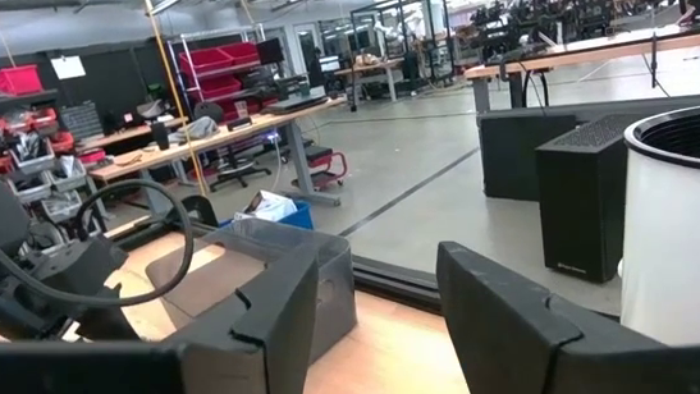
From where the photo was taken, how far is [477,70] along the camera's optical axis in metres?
2.384

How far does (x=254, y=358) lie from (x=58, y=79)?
518.9 cm

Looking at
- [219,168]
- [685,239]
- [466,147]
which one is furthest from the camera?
[219,168]

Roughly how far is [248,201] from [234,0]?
9.853 feet

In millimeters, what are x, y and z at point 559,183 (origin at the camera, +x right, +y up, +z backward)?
(807, 53, -1617)

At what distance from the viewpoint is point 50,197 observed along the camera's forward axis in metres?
1.985

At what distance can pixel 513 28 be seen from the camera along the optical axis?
2500 mm

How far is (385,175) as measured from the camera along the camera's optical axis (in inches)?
139.95

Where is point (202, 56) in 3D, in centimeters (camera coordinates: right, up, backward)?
(-179.3, 170.6, -493.4)

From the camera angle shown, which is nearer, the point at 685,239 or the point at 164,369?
the point at 164,369

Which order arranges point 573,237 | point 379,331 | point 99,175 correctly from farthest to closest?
point 99,175
point 573,237
point 379,331

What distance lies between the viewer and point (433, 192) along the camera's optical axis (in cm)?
295.9

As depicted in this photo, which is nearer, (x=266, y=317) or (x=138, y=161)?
(x=266, y=317)

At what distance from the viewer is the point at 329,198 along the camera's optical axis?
3171mm

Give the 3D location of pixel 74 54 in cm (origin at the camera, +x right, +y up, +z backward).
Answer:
(-289.7, 150.1, -419.7)

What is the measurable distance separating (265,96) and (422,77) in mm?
2822

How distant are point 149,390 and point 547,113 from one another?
2.482 meters

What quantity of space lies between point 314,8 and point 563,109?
4000 mm

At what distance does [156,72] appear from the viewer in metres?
4.754

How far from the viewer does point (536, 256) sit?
1956 millimetres

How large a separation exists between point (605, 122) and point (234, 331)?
2.069 m

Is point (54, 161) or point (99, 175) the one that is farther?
point (99, 175)

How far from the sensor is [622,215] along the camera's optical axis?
65.03 inches
